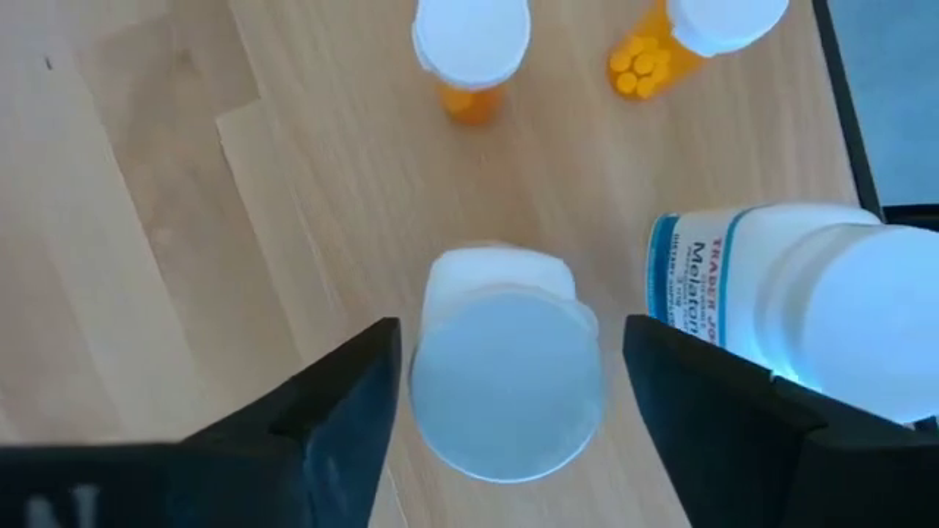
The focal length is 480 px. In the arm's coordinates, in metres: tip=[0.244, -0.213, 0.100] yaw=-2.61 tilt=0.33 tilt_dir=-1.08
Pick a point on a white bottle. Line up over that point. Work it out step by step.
White bottle: pixel (506, 373)
Going straight down, the gripper lands at: (513, 343)
Offset right in the image ≈ -0.004 m
Offset up in the image ≈ 0.000 m
Image right, in the arm's axes = (cos(yaw), sin(yaw)) = (cos(-2.61), sin(-2.61)) = (-0.862, -0.507)
Image up, in the arm's axes = (-sin(yaw), cos(yaw)) = (0.507, -0.862)
Move = offset right × image right + offset up × image up = -0.004 × (-0.862, -0.507) + 0.000 × (0.507, -0.862) = (0.003, 0.002) m
New position = tip + move = (0.244, -0.213) + (0.003, 0.002) = (0.247, -0.211) m
Length of the move = √(0.003² + 0.002²) = 0.004 m
Lined up before moving (within 0.02 m)? 0.004 < 0.02, so yes
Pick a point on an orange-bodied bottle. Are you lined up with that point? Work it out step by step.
Orange-bodied bottle: pixel (471, 34)
Going straight down, the gripper lands at: (513, 343)
Offset right in the image ≈ -0.010 m
Offset up in the image ≈ 0.066 m
Image right, in the arm's axes = (cos(yaw), sin(yaw)) = (cos(-2.61), sin(-2.61)) = (-0.862, -0.507)
Image up, in the arm's axes = (-sin(yaw), cos(yaw)) = (0.507, -0.862)
Move = offset right × image right + offset up × image up = -0.010 × (-0.862, -0.507) + 0.066 × (0.507, -0.862) = (0.042, -0.052) m
New position = tip + move = (0.244, -0.213) + (0.042, -0.052) = (0.286, -0.265) m
Length of the move = √(0.042² + (-0.052)²) = 0.067 m
Lined up (within 0.02 m)? 0.067 ≥ 0.02, so no
